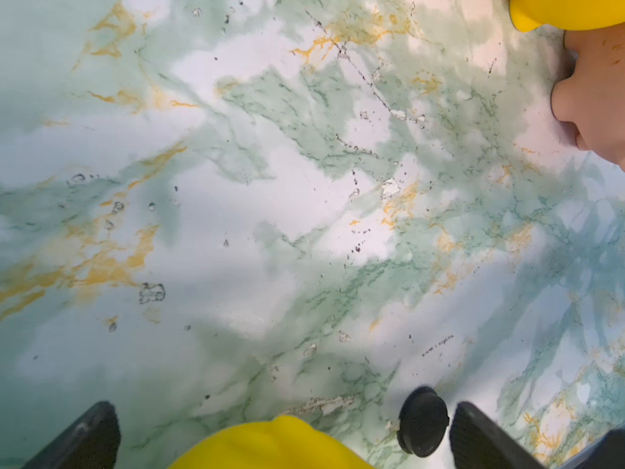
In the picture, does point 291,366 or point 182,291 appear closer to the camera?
point 182,291

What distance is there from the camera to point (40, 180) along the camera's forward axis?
0.096m

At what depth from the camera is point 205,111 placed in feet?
0.407

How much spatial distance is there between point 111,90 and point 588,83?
0.954 ft

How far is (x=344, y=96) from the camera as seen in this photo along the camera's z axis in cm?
16.1

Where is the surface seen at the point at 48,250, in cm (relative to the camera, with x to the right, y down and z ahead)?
(-8.2, 0.5, 9.9)

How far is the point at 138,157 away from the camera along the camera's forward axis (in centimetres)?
11.2

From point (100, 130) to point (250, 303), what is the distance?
0.081 meters

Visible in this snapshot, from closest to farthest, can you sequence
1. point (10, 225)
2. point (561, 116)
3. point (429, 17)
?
point (10, 225)
point (429, 17)
point (561, 116)

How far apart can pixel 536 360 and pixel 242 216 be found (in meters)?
0.268

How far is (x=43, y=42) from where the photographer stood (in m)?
0.094

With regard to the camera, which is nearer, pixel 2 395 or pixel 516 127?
pixel 2 395

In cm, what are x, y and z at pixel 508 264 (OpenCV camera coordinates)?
(13.2, 1.9, 25.3)

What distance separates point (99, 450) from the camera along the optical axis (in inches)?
3.38

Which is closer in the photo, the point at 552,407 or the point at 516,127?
the point at 516,127

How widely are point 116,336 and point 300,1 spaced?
142 millimetres

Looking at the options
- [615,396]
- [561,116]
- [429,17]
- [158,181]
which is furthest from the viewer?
[615,396]

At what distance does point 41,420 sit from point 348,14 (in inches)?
7.46

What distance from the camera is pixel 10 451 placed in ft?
0.319

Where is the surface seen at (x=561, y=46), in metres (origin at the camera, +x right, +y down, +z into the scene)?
(0.184, -0.132, 0.276)

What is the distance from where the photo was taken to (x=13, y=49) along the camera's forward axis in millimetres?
90

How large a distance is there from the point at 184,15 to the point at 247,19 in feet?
0.083

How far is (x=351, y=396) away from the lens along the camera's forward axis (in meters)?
0.178
